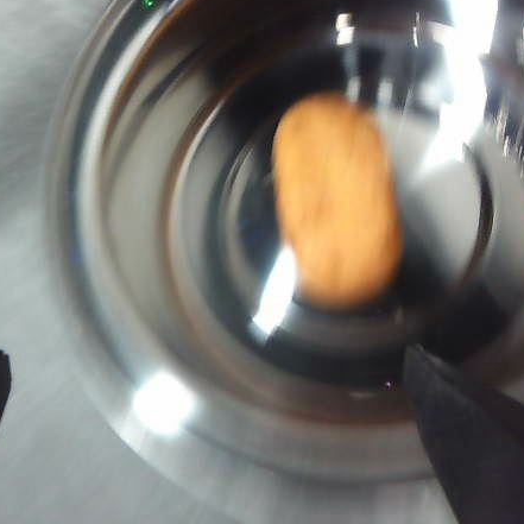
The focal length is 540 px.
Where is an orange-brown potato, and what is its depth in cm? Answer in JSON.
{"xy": [338, 215], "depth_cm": 22.2}
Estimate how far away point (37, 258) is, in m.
0.384
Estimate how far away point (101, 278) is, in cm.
22.3
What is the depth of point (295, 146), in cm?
23.8
